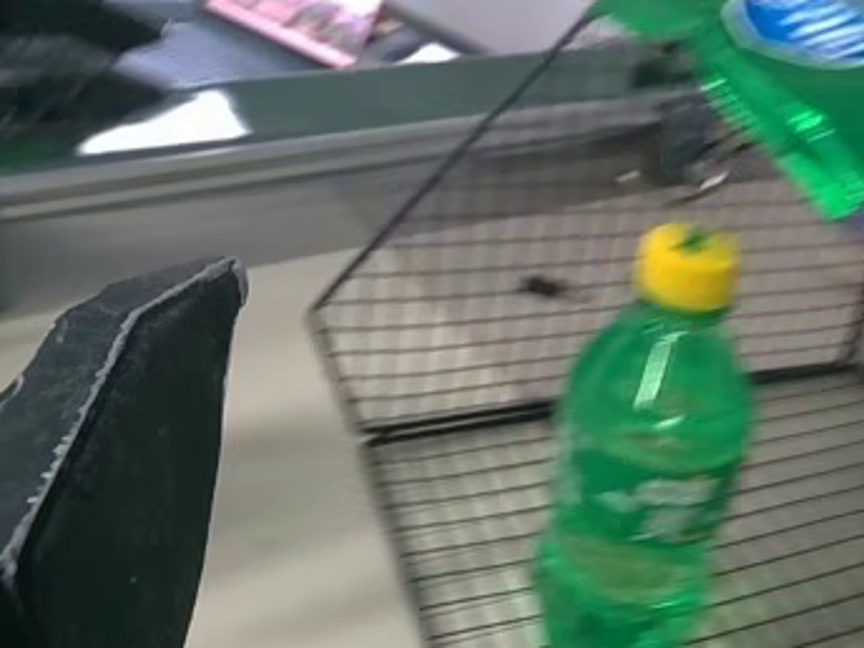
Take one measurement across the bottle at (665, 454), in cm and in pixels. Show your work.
True size ≈ 5.9 cm
Edges: (561, 427), (738, 474)
Apparent size = √((738 - 561)² + (474 - 427)²) = 183 px
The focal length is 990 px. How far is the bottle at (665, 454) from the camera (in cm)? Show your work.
Distance from the camera = focal length × true size / apparent size = 990 × 5.9 / 183 = 31.9 cm
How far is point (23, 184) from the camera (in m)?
0.486
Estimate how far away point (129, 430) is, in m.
0.071
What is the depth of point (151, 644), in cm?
7.3
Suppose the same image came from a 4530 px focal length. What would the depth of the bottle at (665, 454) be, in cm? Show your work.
Distance from the camera = focal length × true size / apparent size = 4530 × 5.9 / 183 = 146.0 cm
